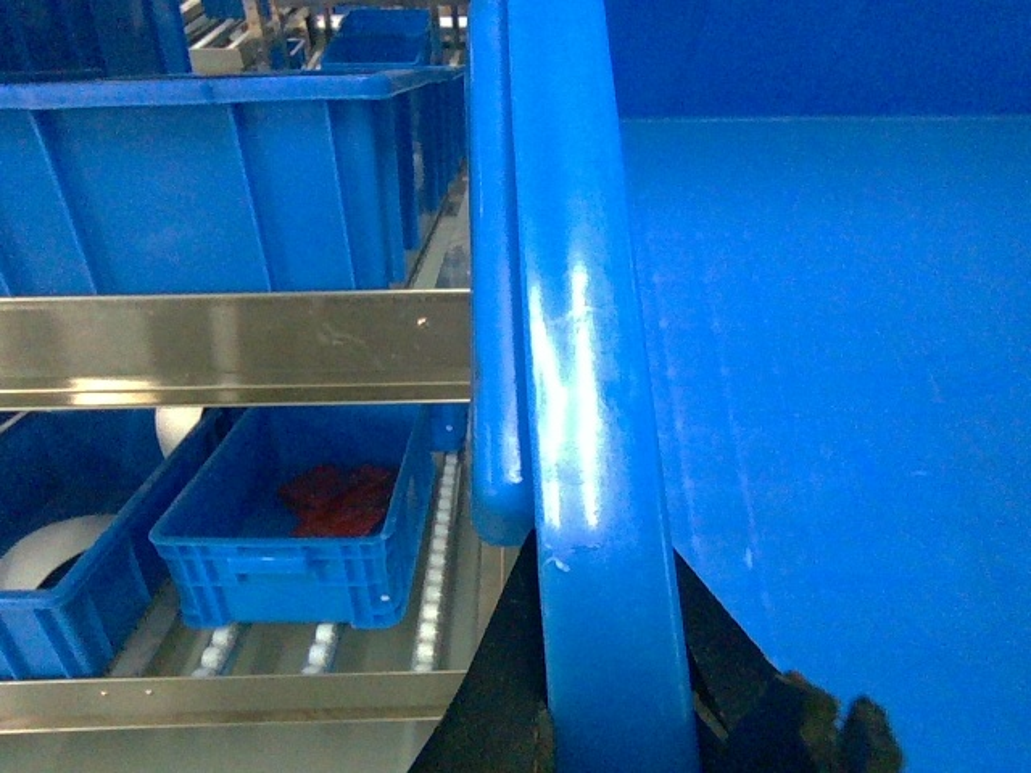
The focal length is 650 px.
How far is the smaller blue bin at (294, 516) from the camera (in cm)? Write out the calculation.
Actual size: about 35.0 cm
Edges: (165, 516), (426, 516)
Apparent size = 426 - 165 = 261 px
Depth = focal length * actual size / apparent size = 650 * 35.0 / 261 = 87.2 cm
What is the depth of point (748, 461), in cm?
23.9
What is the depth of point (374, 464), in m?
1.17
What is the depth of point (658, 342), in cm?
25.9
